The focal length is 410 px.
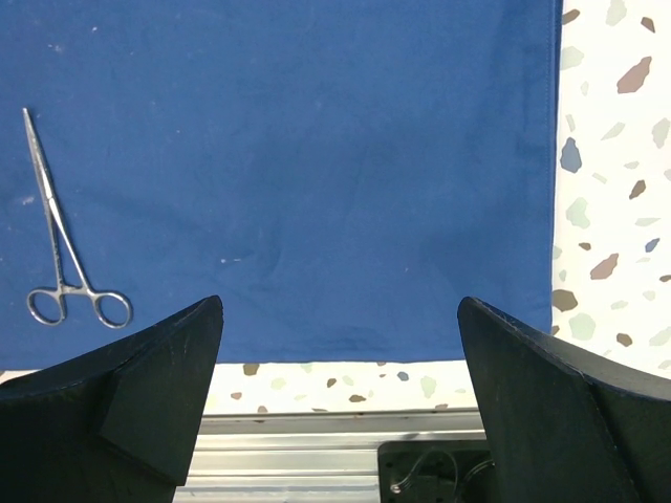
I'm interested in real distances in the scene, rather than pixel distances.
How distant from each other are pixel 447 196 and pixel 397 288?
0.070 m

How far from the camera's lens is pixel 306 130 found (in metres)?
0.252

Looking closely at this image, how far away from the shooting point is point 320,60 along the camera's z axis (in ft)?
0.779

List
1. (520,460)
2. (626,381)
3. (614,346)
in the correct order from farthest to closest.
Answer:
1. (614,346)
2. (520,460)
3. (626,381)

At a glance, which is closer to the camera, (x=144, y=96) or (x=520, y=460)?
(x=520, y=460)

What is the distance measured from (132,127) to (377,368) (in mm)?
239

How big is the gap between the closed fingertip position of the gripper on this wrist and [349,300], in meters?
0.140

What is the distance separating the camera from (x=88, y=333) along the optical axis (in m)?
0.314

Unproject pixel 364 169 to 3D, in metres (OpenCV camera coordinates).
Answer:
(0.013, -0.056, 0.258)

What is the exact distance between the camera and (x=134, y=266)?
29.1 cm

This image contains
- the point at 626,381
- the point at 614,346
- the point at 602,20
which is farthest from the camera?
the point at 614,346

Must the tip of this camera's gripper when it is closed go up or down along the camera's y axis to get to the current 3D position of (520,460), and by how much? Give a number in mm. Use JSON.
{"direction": "down", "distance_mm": 31}

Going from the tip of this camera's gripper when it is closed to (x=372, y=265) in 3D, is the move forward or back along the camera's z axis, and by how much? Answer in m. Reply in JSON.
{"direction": "forward", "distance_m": 0.130}

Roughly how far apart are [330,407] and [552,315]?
0.181m

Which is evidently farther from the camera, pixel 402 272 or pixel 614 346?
pixel 614 346

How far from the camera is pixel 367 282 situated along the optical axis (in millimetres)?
284

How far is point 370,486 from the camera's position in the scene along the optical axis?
1.175 feet

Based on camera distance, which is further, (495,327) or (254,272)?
(254,272)

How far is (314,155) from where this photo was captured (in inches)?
10.11

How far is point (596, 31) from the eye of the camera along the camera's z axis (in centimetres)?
23.0

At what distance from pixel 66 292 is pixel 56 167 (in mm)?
93

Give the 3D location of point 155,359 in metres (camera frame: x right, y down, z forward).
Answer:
(-0.045, 0.024, 0.097)

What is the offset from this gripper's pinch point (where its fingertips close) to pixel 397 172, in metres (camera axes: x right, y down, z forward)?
(0.035, -0.071, 0.108)

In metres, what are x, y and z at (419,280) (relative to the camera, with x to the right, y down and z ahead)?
(0.051, 0.015, 0.280)

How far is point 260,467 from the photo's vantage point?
35.8cm

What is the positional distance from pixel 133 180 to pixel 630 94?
311mm

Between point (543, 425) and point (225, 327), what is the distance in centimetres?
25.3
